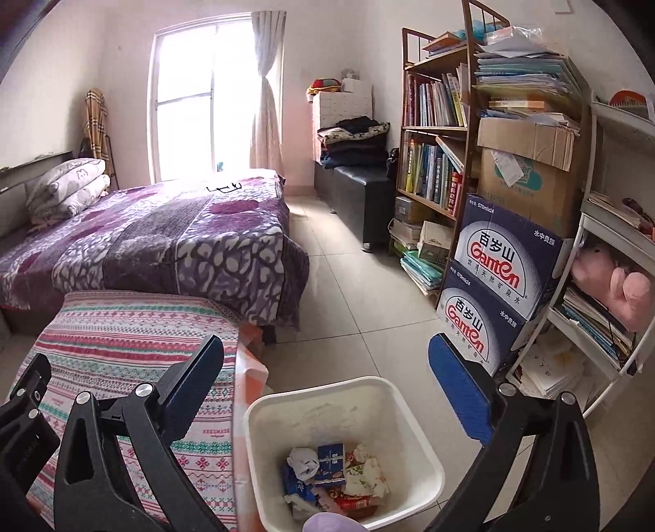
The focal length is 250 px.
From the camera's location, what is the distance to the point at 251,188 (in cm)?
109.6

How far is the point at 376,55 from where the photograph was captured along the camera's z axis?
5.044 feet

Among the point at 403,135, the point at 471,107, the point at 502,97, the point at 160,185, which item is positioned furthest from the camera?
the point at 160,185

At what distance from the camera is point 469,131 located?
0.612 m

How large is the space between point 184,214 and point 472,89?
104.8 centimetres

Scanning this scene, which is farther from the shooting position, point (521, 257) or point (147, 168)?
point (147, 168)

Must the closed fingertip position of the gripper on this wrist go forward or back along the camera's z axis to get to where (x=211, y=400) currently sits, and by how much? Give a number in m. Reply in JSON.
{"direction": "forward", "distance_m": 0.173}

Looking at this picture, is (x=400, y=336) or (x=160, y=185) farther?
(x=160, y=185)

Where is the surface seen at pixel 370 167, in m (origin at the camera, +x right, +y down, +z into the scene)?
(0.294, -0.684, 1.613)

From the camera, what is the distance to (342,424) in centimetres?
39.7

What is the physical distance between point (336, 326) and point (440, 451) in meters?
0.530

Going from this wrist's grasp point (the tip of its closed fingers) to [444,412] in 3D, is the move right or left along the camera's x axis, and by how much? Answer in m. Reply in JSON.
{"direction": "right", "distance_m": 0.311}

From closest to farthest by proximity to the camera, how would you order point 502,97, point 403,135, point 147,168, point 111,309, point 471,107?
point 111,309
point 502,97
point 471,107
point 403,135
point 147,168

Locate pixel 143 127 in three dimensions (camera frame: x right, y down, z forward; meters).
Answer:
(-1.941, -1.481, 1.817)

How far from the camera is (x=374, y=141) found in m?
1.705

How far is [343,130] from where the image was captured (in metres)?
1.655

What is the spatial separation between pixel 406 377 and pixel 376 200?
0.843 meters

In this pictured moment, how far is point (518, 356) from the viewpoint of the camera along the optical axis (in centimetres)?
57.5

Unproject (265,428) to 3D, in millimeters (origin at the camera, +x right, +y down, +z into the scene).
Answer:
(-97, 251, 327)

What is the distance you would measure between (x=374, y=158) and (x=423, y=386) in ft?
5.165

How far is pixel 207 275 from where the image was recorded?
570 mm

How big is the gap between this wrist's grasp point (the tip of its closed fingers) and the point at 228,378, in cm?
29.2

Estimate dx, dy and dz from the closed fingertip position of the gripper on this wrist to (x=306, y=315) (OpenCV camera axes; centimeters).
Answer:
(-7.7, 13.5, 76.6)

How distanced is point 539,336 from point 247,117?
9.066 feet

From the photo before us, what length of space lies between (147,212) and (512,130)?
1.294 meters

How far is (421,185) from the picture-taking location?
1.030 meters

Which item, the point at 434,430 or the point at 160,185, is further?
the point at 160,185
